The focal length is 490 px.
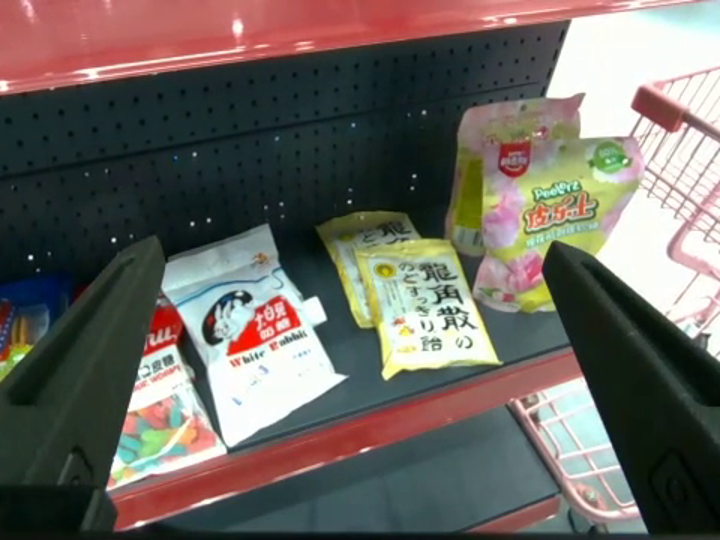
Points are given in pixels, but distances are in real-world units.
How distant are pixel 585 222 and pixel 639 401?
51.5cm

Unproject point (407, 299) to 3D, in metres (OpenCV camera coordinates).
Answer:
(0.054, 0.035, 0.588)

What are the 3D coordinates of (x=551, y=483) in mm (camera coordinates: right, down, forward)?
(328, 370, 876)

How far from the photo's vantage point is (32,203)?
52.4 centimetres

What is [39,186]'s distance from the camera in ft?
1.69

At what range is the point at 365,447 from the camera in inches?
20.95

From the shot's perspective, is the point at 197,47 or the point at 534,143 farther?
the point at 534,143

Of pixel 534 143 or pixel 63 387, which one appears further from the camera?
pixel 534 143

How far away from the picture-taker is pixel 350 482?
83.9 cm

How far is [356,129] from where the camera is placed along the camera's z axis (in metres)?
0.63

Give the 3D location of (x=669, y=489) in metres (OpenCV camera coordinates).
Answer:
(0.051, 0.036, 0.085)

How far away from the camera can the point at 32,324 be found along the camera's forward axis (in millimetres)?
518

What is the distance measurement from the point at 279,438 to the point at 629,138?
48.1cm

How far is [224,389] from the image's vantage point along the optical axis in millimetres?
492

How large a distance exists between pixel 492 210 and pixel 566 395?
25.72 inches

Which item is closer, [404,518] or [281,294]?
[281,294]

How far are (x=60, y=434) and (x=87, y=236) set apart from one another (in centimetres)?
58.1

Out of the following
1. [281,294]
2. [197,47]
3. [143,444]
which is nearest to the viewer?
[197,47]

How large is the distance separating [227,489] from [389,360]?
211mm

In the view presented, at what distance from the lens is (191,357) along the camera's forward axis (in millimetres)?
525

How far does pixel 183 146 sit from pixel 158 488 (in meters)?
0.36

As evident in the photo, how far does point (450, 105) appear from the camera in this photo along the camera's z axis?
0.66m

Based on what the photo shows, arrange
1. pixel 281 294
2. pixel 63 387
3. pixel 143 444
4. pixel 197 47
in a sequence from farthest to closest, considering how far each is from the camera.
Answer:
pixel 281 294, pixel 143 444, pixel 197 47, pixel 63 387
